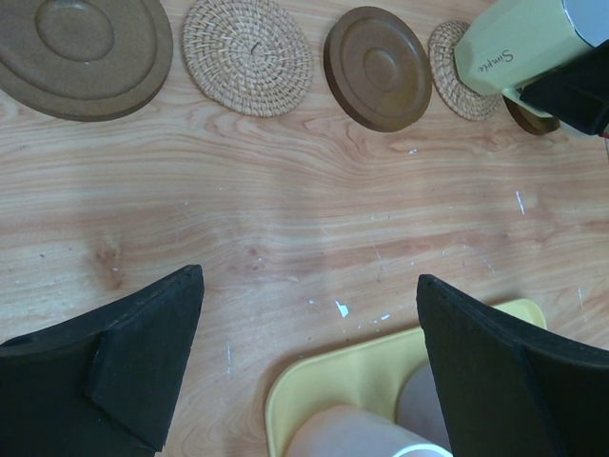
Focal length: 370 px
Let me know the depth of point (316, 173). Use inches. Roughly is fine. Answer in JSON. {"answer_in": 12}
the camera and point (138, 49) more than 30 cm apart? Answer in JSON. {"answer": false}
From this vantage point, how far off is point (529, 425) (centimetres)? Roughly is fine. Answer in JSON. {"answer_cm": 7}
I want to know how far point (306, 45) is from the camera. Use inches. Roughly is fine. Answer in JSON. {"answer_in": 12}
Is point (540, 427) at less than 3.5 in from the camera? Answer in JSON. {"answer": true}
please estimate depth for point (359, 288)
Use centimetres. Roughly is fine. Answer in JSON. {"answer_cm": 30}
